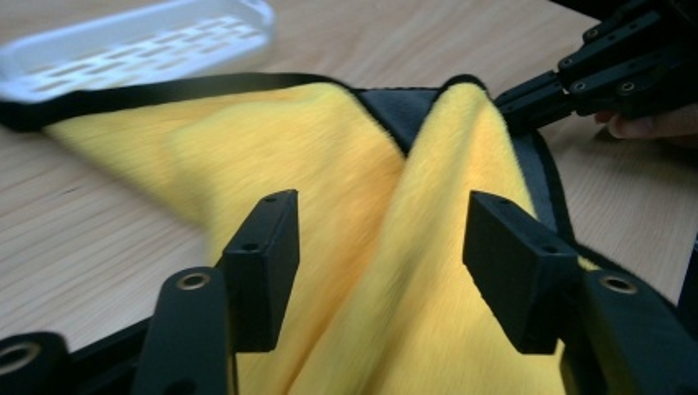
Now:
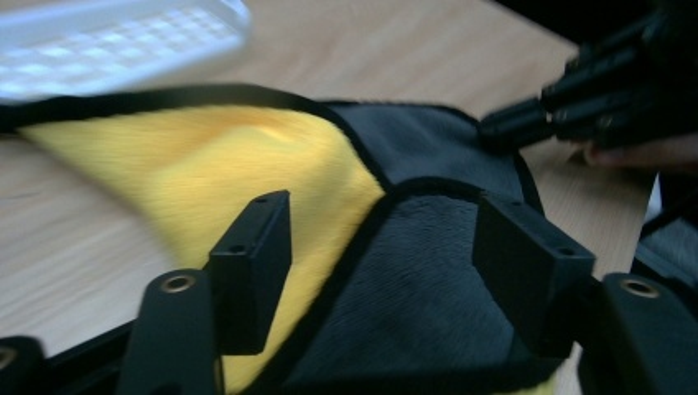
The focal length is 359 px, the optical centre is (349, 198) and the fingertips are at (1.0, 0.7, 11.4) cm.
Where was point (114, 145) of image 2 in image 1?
[133, 134]
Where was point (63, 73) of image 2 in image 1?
[102, 78]
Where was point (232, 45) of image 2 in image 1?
[257, 44]
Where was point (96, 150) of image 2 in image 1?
[117, 140]
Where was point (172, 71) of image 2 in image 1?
[198, 71]
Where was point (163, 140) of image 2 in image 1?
[180, 127]
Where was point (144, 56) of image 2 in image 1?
[174, 59]
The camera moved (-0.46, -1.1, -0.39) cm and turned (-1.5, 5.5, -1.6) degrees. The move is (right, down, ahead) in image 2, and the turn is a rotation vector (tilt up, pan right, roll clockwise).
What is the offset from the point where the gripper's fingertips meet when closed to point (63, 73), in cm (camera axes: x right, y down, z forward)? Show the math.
Match in image 1: (102, 78)
Lens distortion: small
With the camera's turn undone = (102, 78) rotated by (1.5, -5.5, 1.6) degrees = (49, 50)
Parallax in y = 50 − 73 = -23 px
Pixels from centre = 50 − 198 = -148 px
Depth = (focal length × move down − pixels from centre × move ahead) / parallax = (359 × (-1.1) − (-148) × (-0.39)) / (-23) = (-394.9 − 57.72) / (-23) = -452.62 / (-23) = 19.7 cm
Right of the camera ≈ -15.9 cm
Down from the camera ≈ -6.9 cm
From the fingertips = (right, down, depth) − fingertips = (-15.9, -6.9, 19.7) − (1.0, 0.7, 11.4) = (-16.9, -7.6, 8.3) cm
Is that point where the fingertips would close? no
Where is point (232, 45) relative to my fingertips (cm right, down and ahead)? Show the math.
Match in image 1: (257, 44)
Lens distortion: small
With the camera's turn undone = (257, 44) rotated by (1.5, -5.5, 1.6) degrees = (223, 25)
Parallax in y = 25 − 45 = -20 px
Pixels from centre = 25 − 198 = -173 px
Depth = (focal length × move down − pixels from centre × move ahead) / parallax = (359 × (-1.1) − (-173) × (-0.39)) / (-20) = (-394.9 − 67.47) / (-20) = -462.37 / (-20) = 23.1 cm
Right of the camera = (x − centre x) × depth / focal length = (232 − 349) × 23.1 / 359 = -7.5 cm
Down from the camera = (y − centre y) × depth / focal length = (45 − 198) × 23.1 / 359 = -9.8 cm
From the fingertips = (right, down, depth) − fingertips = (-7.5, -9.8, 23.1) − (1.0, 0.7, 11.4) = (-8.5, -10.5, 11.7) cm
Is that point where the fingertips would close? no
